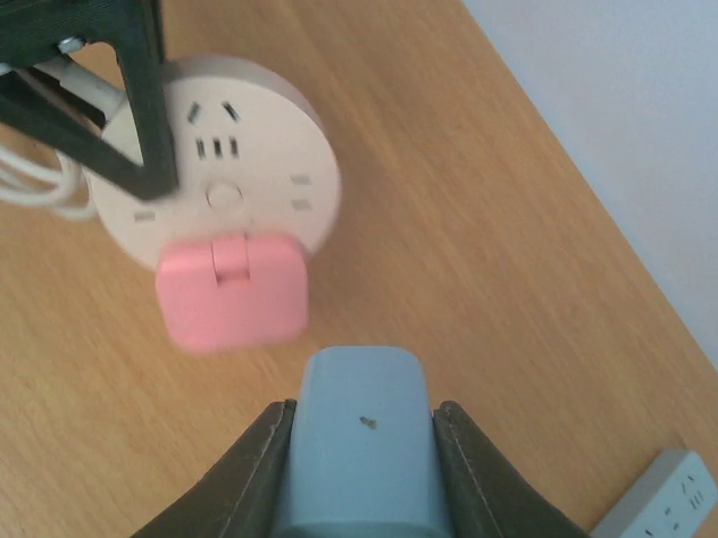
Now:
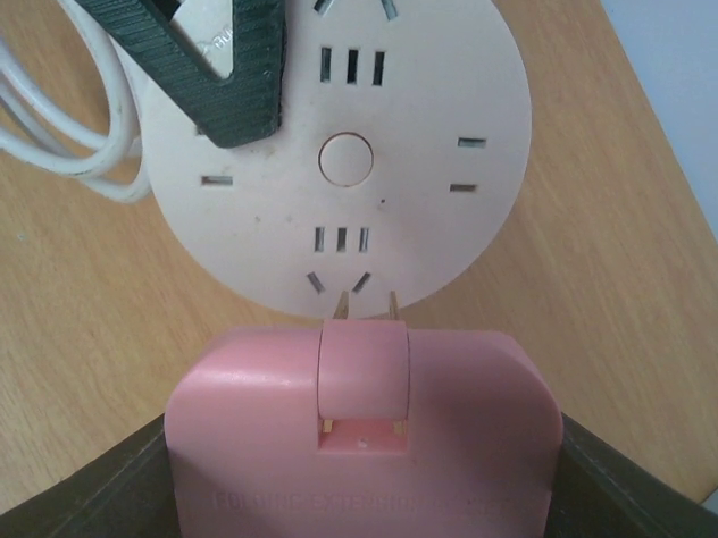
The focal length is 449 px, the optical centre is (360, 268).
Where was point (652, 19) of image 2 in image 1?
[531, 50]
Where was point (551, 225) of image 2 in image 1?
[462, 238]
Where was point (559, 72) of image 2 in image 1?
[455, 103]
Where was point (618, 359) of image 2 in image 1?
[541, 352]
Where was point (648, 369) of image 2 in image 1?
[571, 358]
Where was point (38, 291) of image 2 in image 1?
out of view
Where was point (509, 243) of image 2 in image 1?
[423, 259]
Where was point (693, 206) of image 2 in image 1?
[597, 205]
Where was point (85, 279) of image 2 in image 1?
[21, 337]
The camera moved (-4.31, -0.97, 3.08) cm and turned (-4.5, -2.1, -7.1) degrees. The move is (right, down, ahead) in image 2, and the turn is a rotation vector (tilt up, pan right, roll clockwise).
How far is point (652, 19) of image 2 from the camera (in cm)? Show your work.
In image 1: (531, 50)
Lens distortion: small
With the camera's turn undone = (531, 50) rotated by (4.5, 2.1, 7.1) degrees = (587, 26)
Disparity in x = 587 - 652 = -65 px
Pixels from centre = 587 - 360 = 227 px
Depth = (focal length * move right - pixels from centre * move ahead) / disparity = (449 * (-4.31) - 227 * 3.08) / (-65) = (-1935.19 - 699.16) / (-65) = -2634.35 / (-65) = 40.5 cm
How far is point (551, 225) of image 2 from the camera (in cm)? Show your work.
In image 1: (462, 238)
Lens distortion: small
With the camera's turn undone = (462, 238) rotated by (4.5, 2.1, 7.1) degrees = (485, 216)
Disparity in x = 485 - 551 = -66 px
Pixels from centre = 485 - 360 = 125 px
Depth = (focal length * move right - pixels from centre * move ahead) / disparity = (449 * (-4.31) - 125 * 3.08) / (-66) = (-1935.19 - 385) / (-66) = -2320.19 / (-66) = 35.2 cm
